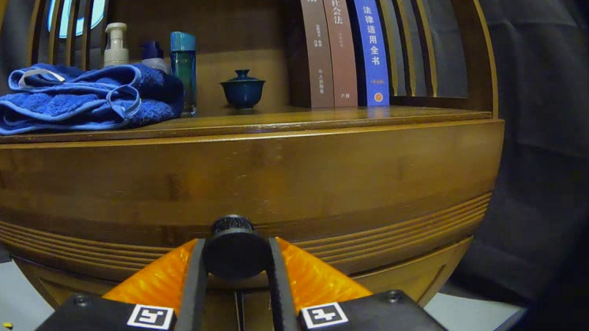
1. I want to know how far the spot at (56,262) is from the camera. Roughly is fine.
About 5 in from the camera.
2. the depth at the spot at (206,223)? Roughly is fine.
It's 6 in away.
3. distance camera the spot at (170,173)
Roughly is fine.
The spot at (170,173) sits about 6 in away.
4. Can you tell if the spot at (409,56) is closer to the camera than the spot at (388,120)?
nope
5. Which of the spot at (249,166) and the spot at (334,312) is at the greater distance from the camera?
The spot at (249,166) is more distant.
